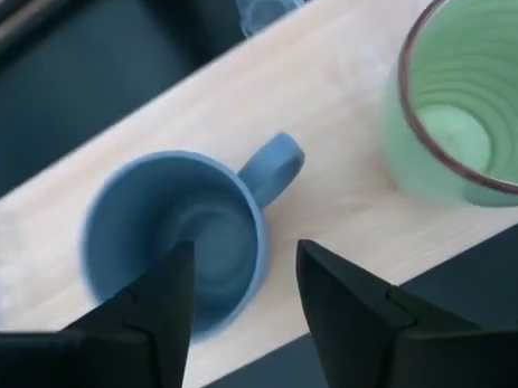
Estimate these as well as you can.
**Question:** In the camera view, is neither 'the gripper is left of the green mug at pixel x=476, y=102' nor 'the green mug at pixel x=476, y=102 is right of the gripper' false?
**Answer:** yes

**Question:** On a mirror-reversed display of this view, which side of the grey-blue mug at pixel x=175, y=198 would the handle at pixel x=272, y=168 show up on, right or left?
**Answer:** left

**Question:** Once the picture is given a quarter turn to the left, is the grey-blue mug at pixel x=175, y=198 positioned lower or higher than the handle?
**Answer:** lower

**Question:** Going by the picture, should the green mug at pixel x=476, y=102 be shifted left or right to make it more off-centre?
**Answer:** right

